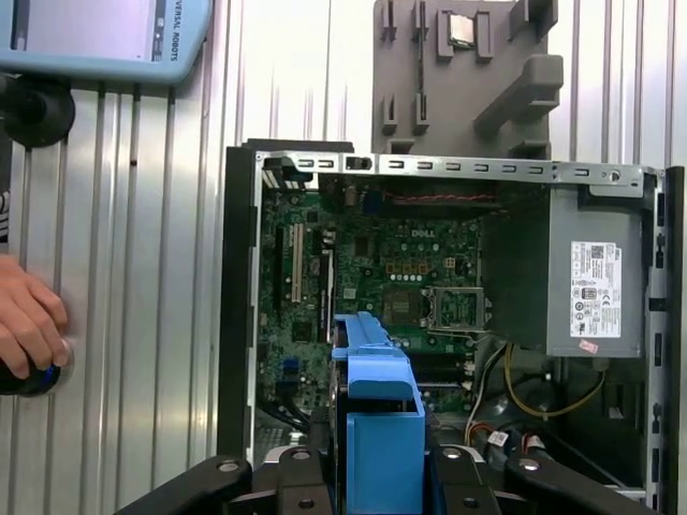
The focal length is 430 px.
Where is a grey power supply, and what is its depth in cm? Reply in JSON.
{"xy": [596, 284], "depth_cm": 34.4}
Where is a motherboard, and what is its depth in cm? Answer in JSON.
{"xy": [397, 279], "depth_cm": 47.9}
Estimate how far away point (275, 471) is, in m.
0.114
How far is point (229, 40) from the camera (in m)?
0.498
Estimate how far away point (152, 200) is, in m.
0.491
